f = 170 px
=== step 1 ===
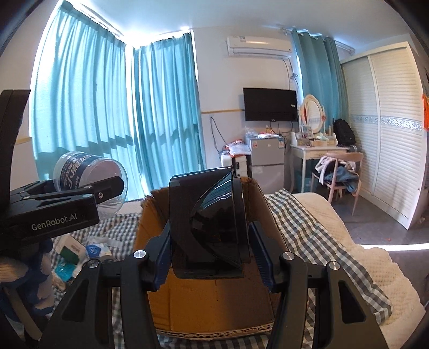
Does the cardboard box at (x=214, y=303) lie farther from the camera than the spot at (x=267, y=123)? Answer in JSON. {"estimate": false}
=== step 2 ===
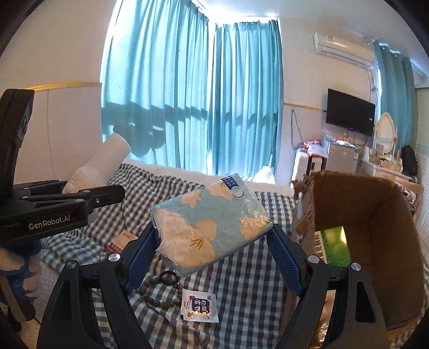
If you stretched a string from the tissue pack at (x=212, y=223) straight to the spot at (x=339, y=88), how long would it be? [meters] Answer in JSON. {"estimate_m": 2.30}
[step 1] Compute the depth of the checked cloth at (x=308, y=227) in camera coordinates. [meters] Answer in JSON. {"estimate_m": 0.36}
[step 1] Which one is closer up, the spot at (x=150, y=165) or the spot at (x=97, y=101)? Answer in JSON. {"estimate": "spot at (x=97, y=101)"}
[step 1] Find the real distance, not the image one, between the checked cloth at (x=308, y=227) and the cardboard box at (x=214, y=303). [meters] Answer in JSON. {"estimate_m": 0.29}
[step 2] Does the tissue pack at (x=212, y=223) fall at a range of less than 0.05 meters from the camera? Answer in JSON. {"estimate": false}
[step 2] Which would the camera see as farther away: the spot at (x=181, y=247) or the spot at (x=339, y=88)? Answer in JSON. {"estimate": "spot at (x=339, y=88)"}
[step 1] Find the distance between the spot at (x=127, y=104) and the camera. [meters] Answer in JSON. {"estimate_m": 1.82}
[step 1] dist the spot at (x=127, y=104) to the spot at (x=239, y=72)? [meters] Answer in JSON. {"estimate_m": 1.53}
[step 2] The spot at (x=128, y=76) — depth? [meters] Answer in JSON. {"estimate_m": 0.83}
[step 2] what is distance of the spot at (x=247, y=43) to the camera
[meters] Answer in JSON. {"estimate_m": 1.64}
